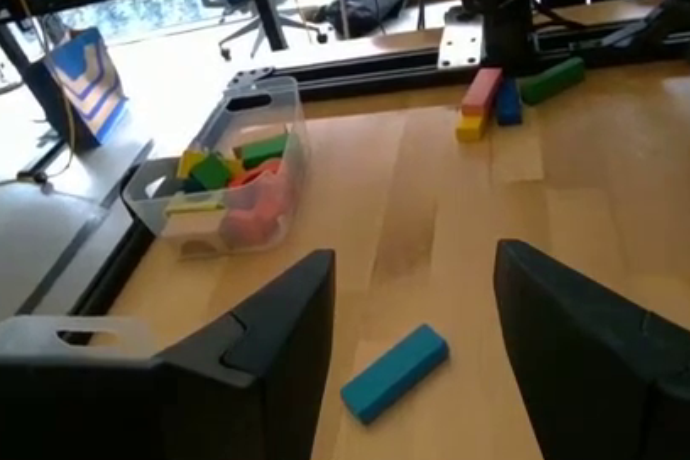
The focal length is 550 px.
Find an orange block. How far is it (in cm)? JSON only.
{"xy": [477, 102], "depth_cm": 55.9}
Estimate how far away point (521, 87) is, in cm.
58.0
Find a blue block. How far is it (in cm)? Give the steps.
Pixel: (413, 359)
Endpoints: (350, 410), (439, 335)
Size in the image = √((439 - 350)² + (410 - 335)²) = 116 px
Actual size ≈ 7.6 cm
Depth = focal length × actual size / size in the image = 550 × 7.6 / 116 = 36.0 cm
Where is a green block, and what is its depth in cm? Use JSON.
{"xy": [545, 85], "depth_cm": 57.6}
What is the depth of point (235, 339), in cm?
6.4
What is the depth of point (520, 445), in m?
0.32
